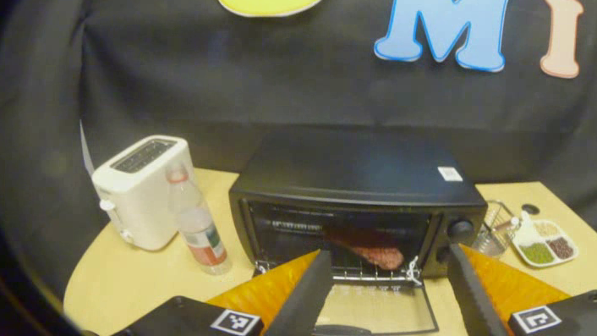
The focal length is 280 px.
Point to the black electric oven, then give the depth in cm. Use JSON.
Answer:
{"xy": [358, 170], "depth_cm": 40.6}

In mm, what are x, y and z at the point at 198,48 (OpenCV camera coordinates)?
(-284, -324, 610)

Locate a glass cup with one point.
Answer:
(494, 229)

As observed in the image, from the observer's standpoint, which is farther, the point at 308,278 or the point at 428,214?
the point at 428,214

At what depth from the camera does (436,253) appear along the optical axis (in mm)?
346

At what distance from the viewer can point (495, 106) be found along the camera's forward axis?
0.55 metres

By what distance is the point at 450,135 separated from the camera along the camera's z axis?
61.8cm

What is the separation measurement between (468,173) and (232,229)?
65.2 cm

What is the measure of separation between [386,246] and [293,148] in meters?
0.25

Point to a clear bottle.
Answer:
(202, 229)

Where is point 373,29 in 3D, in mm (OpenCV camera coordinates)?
(153, -358, 524)

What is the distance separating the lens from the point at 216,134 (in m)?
0.73

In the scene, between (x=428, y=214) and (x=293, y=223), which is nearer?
(x=428, y=214)

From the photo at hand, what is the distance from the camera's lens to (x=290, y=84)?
0.62m

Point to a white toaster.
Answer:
(139, 198)

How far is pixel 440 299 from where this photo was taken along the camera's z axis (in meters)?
0.34

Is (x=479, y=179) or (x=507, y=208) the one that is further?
(x=479, y=179)

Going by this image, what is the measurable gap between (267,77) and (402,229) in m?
0.49

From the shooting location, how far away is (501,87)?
20.51 inches

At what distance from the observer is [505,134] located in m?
0.58

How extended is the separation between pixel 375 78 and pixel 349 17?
0.584ft
